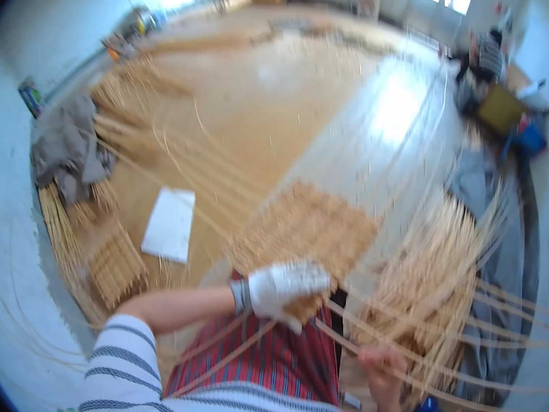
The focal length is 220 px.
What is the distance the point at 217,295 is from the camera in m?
0.383

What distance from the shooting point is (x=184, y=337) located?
827mm

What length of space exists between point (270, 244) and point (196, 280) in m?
0.549

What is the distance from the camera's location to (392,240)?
0.943 meters

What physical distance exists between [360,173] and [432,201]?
1.487ft

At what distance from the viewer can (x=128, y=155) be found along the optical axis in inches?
44.41

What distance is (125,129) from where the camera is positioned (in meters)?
1.224

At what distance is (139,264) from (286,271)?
0.746 m

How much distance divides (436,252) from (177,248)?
1174 mm

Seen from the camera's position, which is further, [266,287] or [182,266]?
[182,266]

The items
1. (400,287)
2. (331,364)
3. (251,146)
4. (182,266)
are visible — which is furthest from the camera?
(251,146)

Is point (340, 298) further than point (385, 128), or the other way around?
point (385, 128)

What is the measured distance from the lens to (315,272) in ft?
1.363

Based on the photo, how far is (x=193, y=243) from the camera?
96.9 cm

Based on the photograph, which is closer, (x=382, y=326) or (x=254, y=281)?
(x=254, y=281)

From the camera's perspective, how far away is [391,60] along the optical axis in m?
1.689

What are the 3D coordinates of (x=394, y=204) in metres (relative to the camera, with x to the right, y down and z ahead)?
(0.608, -0.004, 1.020)

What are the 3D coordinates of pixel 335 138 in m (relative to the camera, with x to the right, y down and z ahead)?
(0.345, -0.385, 1.198)

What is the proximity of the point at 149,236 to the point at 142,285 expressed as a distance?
0.266 m

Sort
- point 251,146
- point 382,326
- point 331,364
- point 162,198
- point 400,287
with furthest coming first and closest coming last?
point 251,146
point 162,198
point 400,287
point 382,326
point 331,364

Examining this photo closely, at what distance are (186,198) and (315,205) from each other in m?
0.763

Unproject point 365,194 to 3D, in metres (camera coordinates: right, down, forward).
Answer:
(0.450, -0.058, 1.045)

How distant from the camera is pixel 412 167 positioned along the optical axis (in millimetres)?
1123
